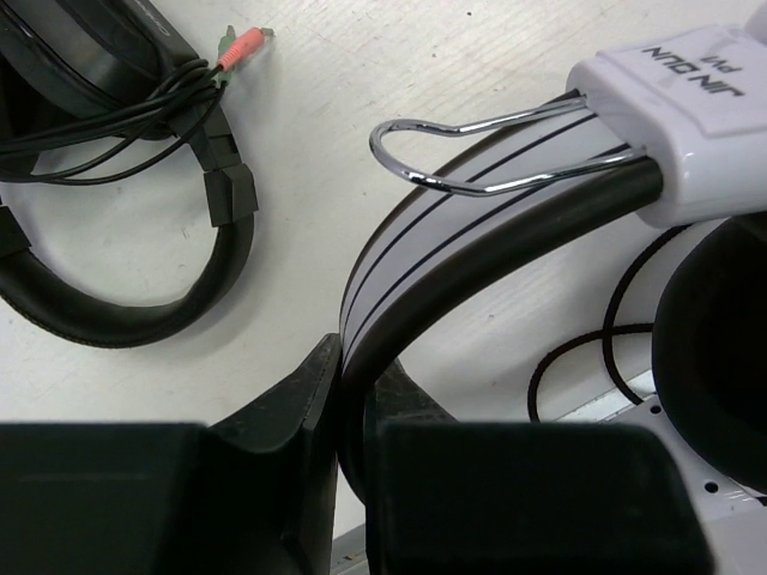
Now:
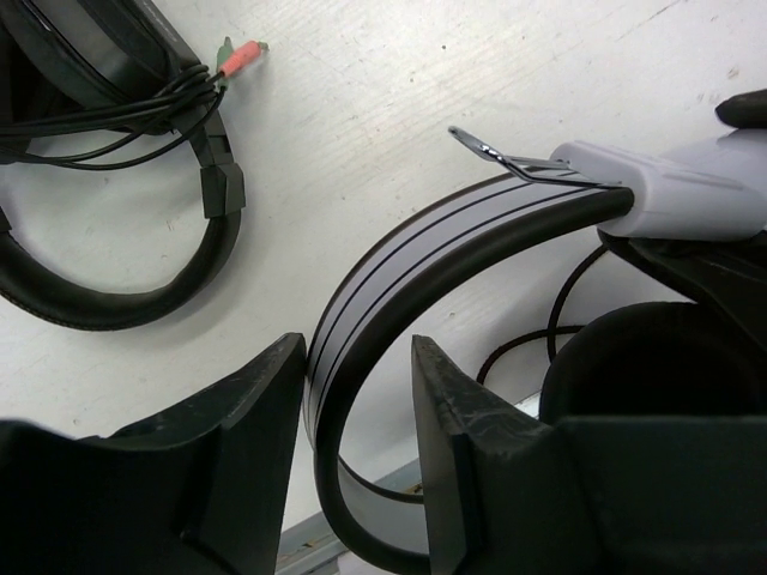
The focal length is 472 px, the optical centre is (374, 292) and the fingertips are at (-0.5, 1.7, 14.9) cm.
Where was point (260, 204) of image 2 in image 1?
[276, 205]
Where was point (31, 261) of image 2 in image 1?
[52, 277]
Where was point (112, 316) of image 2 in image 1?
[129, 332]
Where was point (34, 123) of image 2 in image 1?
[30, 138]
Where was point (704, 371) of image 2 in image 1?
out of view
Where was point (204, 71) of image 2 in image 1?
[202, 66]
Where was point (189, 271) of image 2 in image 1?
[202, 283]
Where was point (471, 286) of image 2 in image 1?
[508, 285]
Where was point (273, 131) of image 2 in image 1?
[285, 124]
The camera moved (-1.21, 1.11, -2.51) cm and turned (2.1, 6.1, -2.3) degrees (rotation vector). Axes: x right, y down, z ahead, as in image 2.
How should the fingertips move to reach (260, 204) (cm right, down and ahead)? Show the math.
Match in image 1: (276, 205)
Lens distortion: small
Without the rotation = (276, 205) rotated by (-2.1, -6.1, 2.3) degrees = (226, 216)
Shift in x = 226 - 260 = -34 px
Pixels from centre = 226 - 374 = -148 px
Depth = (focal length * move right - pixels from centre * move ahead) / shift = (472 * (-1.21) - (-148) * (-2.51)) / (-34) = (-571.12 - 371.48) / (-34) = -942.6 / (-34) = 27.7 cm
Right of the camera = (x - centre x) * depth / focal length = (260 - 374) * 27.7 / 472 = -6.7 cm
Down from the camera = (y - centre y) * depth / focal length = (204 - 292) * 27.7 / 472 = -5.2 cm
Offset = (right, down, depth) - fingertips = (-6.7, -5.2, 27.7) - (-0.5, 1.7, 14.9) = (-6.2, -6.9, 12.8) cm
If I closed now, would that point be between the fingertips? no
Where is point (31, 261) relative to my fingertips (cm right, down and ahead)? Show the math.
Match in image 1: (52, 277)
Lens distortion: small
Without the rotation = (52, 277) rotated by (-2.1, -6.1, 2.3) degrees = (-27, 279)
Shift in x = -27 - 31 = -58 px
Pixels from centre = -27 - 374 = -401 px
Depth = (focal length * move right - pixels from centre * move ahead) / shift = (472 * (-1.21) - (-401) * (-2.51)) / (-58) = (-571.12 - 1006.51) / (-58) = -1577.63 / (-58) = 27.2 cm
Right of the camera ~ -20.0 cm
Down from the camera ~ -1.8 cm
Offset = (right, down, depth) - fingertips = (-20.0, -1.8, 27.2) - (-0.5, 1.7, 14.9) = (-19.5, -3.5, 12.3) cm
If I closed now, would that point be between the fingertips? no
